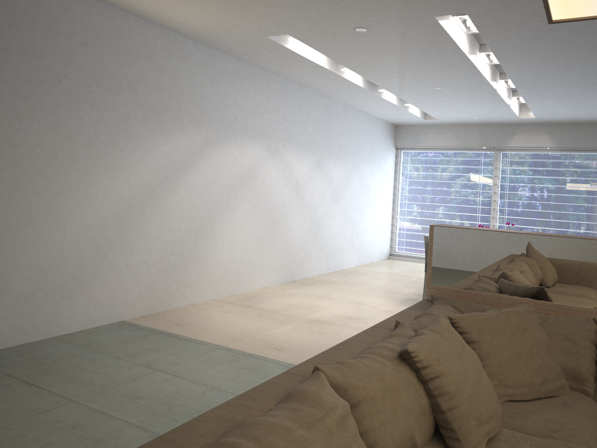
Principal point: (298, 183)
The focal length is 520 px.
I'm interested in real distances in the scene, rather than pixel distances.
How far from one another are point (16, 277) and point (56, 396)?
108 centimetres

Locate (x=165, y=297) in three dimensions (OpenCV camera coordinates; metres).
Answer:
(-1.20, 1.03, 4.65)

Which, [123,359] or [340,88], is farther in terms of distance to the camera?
[340,88]

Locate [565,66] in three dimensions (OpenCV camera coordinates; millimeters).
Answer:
(2572, -1122, 4960)

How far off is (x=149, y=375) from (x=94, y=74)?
7.33 feet

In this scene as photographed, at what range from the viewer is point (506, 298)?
2.58 meters

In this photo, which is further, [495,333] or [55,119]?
[55,119]

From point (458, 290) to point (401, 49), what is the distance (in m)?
2.69

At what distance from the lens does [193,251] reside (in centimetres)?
495

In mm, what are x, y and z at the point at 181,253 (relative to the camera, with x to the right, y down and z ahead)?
(-1094, 652, 4799)

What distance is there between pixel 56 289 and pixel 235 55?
2.82m

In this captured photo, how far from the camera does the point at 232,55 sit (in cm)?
528

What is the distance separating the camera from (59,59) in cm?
364

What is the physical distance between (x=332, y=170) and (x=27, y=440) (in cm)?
564

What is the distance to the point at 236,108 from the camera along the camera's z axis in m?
5.43

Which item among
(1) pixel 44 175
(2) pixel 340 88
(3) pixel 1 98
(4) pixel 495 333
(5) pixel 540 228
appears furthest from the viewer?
(5) pixel 540 228

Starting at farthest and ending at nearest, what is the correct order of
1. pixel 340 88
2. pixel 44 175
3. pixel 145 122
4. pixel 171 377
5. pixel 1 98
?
pixel 340 88
pixel 145 122
pixel 44 175
pixel 1 98
pixel 171 377

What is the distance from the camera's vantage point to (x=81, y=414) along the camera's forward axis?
251 cm

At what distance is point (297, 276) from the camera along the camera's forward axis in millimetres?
6697

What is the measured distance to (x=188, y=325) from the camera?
4.20 m

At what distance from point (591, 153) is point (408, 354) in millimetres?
7940

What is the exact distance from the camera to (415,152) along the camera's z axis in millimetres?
9644

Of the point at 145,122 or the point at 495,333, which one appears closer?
the point at 495,333
